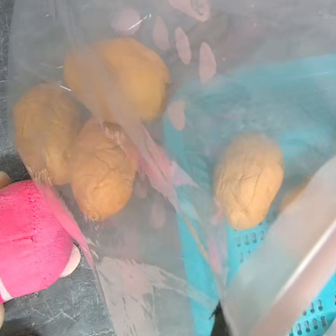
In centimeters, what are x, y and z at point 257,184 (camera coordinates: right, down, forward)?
(8.2, 1.3, 27.0)

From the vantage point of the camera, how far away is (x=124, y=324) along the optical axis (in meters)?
0.322

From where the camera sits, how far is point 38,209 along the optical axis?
0.295 m

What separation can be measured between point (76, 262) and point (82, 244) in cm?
2.0

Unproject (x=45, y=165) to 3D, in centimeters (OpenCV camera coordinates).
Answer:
(-9.9, -0.4, 29.8)

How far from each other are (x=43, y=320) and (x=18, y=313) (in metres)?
0.023

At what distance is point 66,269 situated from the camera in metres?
0.317

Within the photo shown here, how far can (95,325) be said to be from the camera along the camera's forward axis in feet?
1.084

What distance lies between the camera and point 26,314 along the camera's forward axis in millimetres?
339

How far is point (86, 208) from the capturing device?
0.282 metres

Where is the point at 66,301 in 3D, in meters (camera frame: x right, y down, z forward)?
(-0.090, 0.117, 0.337)

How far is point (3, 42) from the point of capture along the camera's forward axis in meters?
0.379

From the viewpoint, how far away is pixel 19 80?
0.367 meters

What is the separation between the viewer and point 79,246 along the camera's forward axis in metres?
0.327
